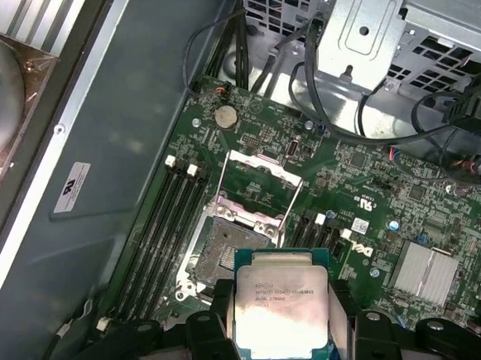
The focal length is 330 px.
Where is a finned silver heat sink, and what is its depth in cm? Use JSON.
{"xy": [424, 273], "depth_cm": 27.3}
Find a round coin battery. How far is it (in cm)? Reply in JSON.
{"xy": [224, 115], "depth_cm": 29.0}
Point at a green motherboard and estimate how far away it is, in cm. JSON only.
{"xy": [372, 187], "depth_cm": 28.9}
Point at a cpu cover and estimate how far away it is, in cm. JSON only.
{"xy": [261, 184], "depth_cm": 29.0}
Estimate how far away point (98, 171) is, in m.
0.202
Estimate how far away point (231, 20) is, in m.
0.314
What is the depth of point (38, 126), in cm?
14.5
